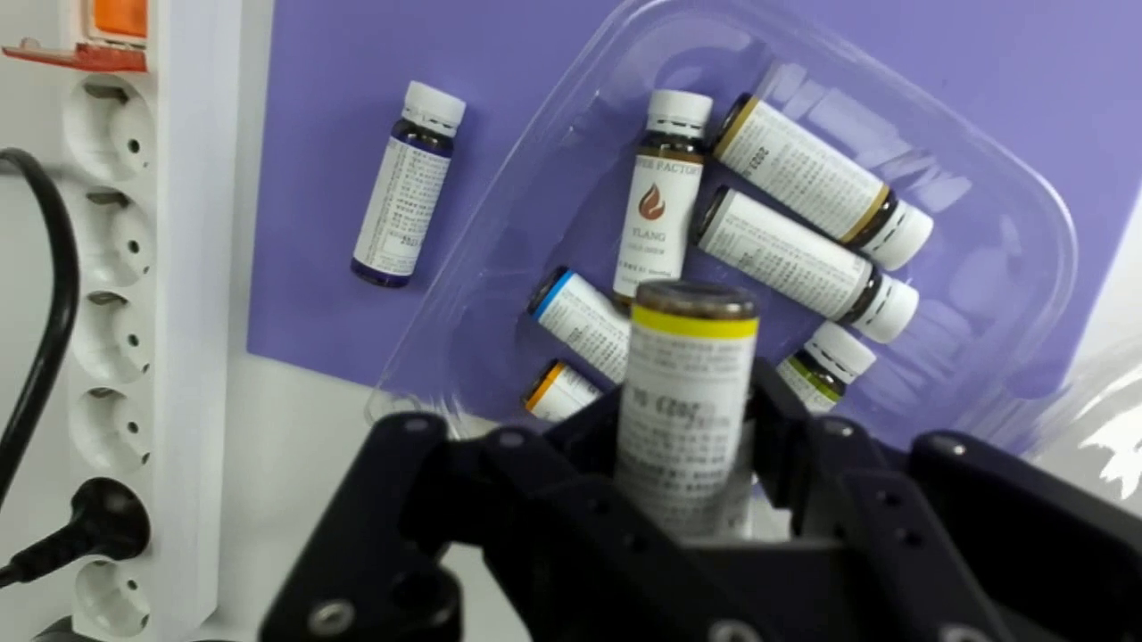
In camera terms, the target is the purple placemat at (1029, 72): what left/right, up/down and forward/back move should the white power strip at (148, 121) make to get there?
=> right by 0.321m; up by 0.006m; back by 0.033m
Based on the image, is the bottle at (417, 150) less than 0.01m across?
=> no
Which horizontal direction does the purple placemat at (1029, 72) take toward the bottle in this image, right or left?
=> left
